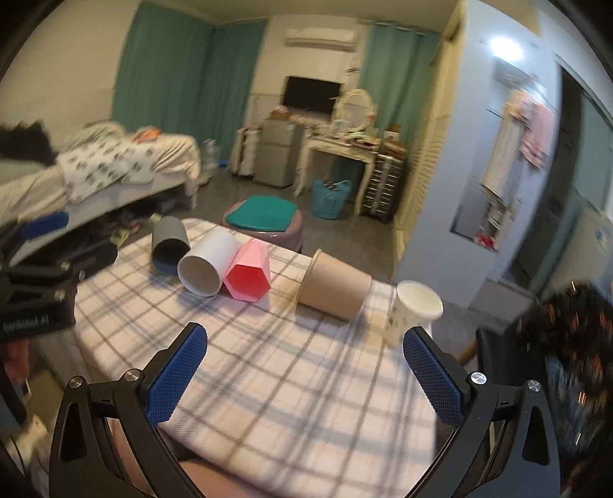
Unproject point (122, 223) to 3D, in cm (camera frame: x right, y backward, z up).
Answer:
(-125.8, -125.0, 23.3)

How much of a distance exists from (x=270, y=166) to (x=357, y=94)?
4.427 ft

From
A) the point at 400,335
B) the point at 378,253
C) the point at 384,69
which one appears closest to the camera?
the point at 400,335

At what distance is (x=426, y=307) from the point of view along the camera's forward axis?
294 millimetres

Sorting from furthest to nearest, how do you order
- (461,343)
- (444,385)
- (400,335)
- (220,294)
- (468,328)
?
(468,328), (461,343), (220,294), (400,335), (444,385)

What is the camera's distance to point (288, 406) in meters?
0.213

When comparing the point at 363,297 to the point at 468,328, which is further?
the point at 468,328

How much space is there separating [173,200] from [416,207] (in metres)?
1.873

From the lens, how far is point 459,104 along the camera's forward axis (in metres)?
0.862

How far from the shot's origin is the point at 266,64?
2378 millimetres

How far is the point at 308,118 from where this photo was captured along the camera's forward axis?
2.535 meters

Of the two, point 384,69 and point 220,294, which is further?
point 384,69

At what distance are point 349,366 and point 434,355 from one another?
21.8cm

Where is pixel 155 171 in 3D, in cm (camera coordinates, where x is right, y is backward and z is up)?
(-97.6, -123.2, 56.1)

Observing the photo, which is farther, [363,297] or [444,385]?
[363,297]

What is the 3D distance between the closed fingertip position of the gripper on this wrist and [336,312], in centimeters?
20.6

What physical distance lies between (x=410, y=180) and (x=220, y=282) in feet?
7.218

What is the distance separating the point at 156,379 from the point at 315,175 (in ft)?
9.343

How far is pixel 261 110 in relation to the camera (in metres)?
2.705

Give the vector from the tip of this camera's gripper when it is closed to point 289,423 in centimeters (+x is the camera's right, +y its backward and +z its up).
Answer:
(-1.8, -6.7, -13.1)

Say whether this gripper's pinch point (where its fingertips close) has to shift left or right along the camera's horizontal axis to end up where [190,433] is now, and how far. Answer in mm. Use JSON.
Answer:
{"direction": "left", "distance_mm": 112}

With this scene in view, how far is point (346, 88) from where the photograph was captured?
2.244 metres

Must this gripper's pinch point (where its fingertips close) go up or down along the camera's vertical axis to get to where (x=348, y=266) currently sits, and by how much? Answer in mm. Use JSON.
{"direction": "up", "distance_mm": 23}

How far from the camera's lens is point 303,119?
255.0cm

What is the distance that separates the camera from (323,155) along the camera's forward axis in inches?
101.19

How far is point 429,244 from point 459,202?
12.40 inches

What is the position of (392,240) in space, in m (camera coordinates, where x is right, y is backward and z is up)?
(0.801, -2.083, 0.155)
